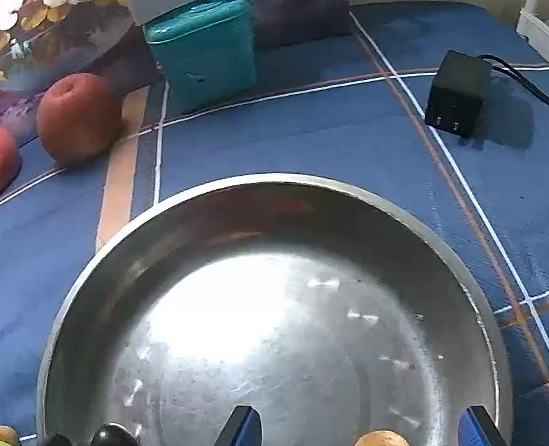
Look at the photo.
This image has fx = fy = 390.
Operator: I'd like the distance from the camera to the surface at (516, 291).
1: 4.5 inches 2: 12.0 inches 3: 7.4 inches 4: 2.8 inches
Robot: 3: 7.4 inches
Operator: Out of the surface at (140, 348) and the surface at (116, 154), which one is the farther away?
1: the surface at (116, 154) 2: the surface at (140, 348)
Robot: 1: the surface at (116, 154)
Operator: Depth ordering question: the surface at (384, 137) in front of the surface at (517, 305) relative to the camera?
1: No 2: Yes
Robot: 1: No
